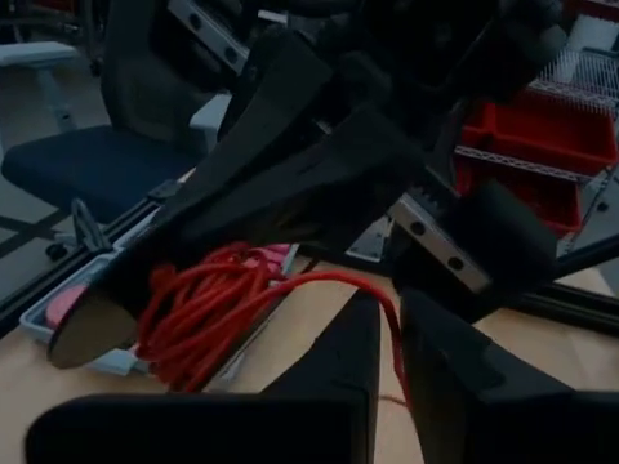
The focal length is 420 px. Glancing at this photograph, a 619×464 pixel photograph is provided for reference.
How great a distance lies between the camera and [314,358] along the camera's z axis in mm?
68

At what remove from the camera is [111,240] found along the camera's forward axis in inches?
20.92

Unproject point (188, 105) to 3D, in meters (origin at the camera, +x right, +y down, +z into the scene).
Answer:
(-0.401, -0.427, 1.453)

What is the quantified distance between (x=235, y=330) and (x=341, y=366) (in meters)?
0.041

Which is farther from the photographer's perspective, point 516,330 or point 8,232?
point 8,232

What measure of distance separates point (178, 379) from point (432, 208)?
0.103 metres

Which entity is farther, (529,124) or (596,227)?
(596,227)

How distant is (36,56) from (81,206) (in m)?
1.050

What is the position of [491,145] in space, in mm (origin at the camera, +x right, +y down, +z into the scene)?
(816, -390, 1792)

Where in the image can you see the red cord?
(203, 309)

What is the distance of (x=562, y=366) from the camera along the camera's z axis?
482 millimetres

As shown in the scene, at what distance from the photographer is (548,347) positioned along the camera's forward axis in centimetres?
50.9

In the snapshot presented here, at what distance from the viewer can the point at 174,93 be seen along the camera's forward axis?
1452 mm

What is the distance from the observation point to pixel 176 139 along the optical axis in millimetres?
1473

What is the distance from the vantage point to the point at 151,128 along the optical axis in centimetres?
150.6

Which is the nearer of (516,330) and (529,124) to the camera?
(516,330)

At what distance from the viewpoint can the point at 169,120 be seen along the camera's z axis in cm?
148.9

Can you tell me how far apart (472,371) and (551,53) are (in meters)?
0.113
